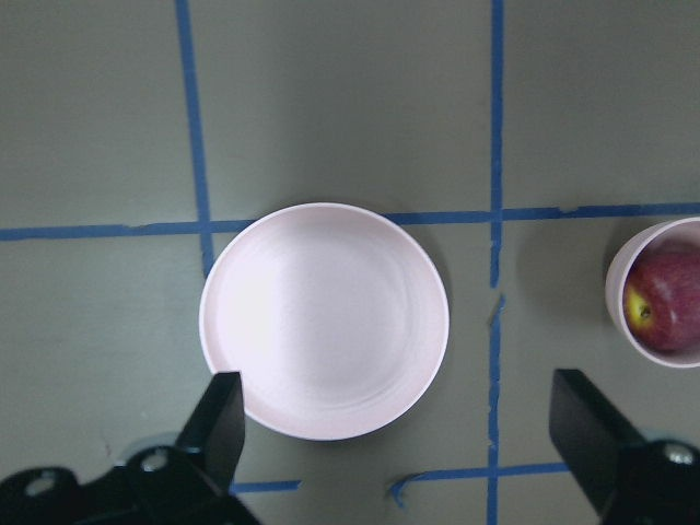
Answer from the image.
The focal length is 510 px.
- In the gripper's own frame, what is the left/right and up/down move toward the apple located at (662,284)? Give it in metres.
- 0.212 m to the right; 0.026 m down
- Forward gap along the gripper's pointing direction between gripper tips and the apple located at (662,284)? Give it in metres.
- 0.230 m
